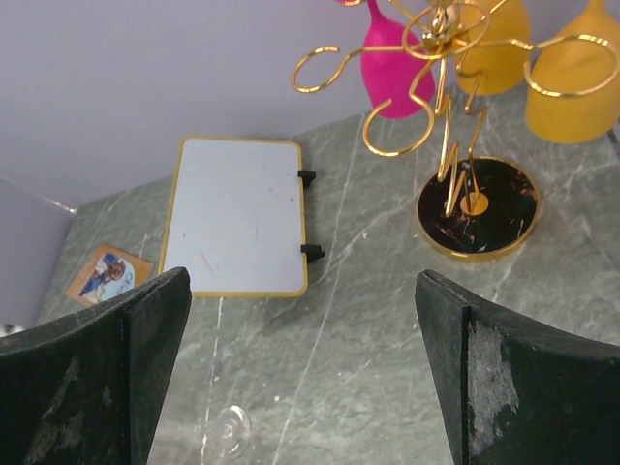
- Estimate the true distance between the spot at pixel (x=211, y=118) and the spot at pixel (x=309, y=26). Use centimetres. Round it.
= 26
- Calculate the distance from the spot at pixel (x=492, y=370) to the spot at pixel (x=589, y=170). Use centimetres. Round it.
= 52
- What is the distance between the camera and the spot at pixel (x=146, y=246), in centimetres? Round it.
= 79
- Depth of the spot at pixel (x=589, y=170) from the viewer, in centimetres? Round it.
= 49
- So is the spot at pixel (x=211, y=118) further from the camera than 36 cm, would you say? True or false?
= True.
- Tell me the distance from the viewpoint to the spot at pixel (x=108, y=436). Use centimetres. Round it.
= 9
